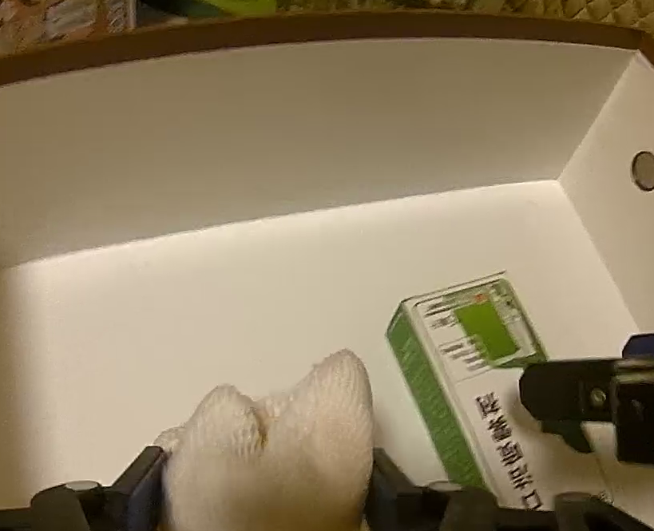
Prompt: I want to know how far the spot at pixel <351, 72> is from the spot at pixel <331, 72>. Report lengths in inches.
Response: 0.3 inches

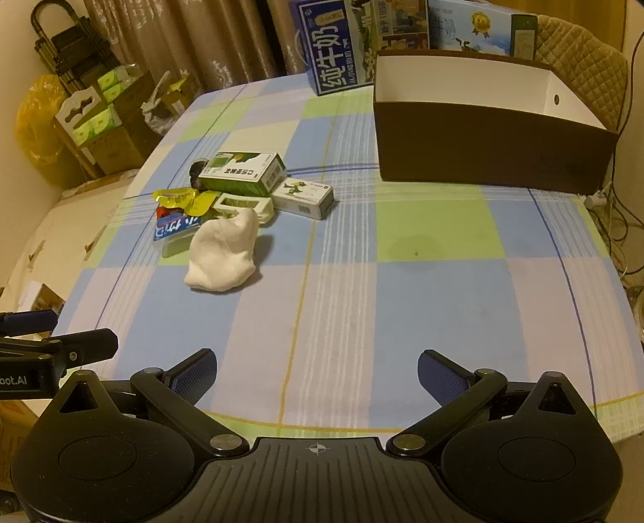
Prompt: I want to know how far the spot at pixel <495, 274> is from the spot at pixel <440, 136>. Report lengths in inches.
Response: 6.8 inches

